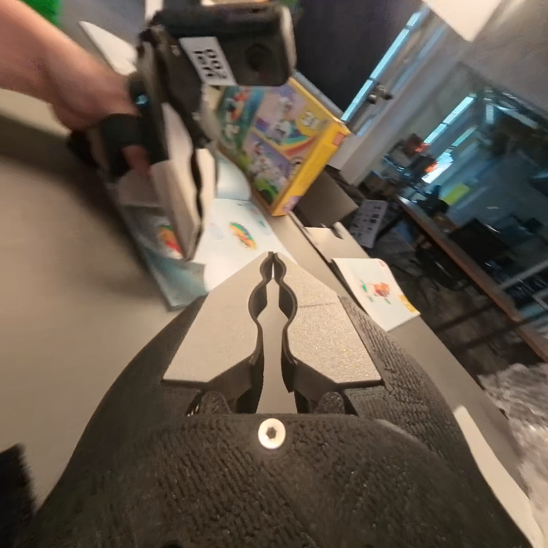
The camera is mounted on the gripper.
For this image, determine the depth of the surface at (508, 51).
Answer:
3.33 m
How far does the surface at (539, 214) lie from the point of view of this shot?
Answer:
4.15 m
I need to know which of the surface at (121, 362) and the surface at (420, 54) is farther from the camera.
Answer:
The surface at (420, 54)
